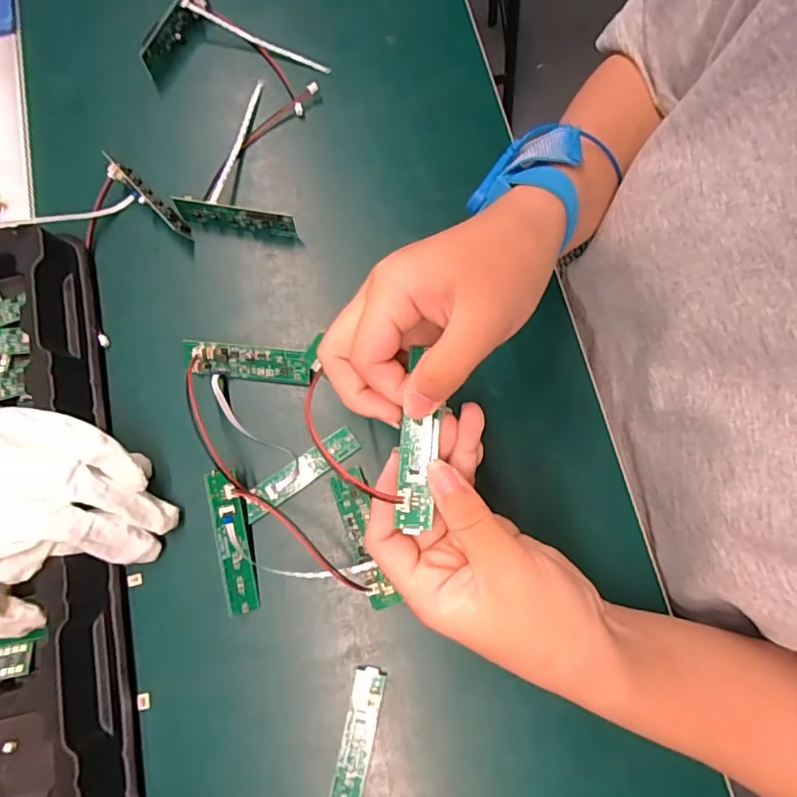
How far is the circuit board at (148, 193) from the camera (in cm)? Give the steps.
Edges: (104, 157), (191, 232)
True size ≈ 8.0 cm
Size in the image = sqrt((191 - 104)^2 + (232 - 157)^2) = 115 px
Focal length ≈ 520 px
Distance from the camera = focal length * true size / size in the image = 520 * 8.0 / 115 = 36.2 cm
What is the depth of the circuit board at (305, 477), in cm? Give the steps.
Edges: (247, 510), (354, 436)
True size ≈ 8.1 cm
Size in the image = sqrt((354 - 247)^2 + (510 - 436)^2) = 130 px
Distance from the camera = focal length * true size / size in the image = 520 * 8.1 / 130 = 32.4 cm
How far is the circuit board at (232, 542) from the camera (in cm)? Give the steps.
Edges: (220, 472), (245, 613)
True size ≈ 8.3 cm
Size in the image = sqrt((245 - 220)^2 + (613 - 472)^2) = 143 px
Distance from the camera = focal length * true size / size in the image = 520 * 8.3 / 143 = 30.2 cm
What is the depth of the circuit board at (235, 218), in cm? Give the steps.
Edges: (176, 208), (296, 230)
True size ≈ 8.3 cm
Size in the image = sqrt((296 - 176)^2 + (230 - 208)^2) = 122 px
Distance from the camera = focal length * true size / size in the image = 520 * 8.3 / 122 = 35.4 cm
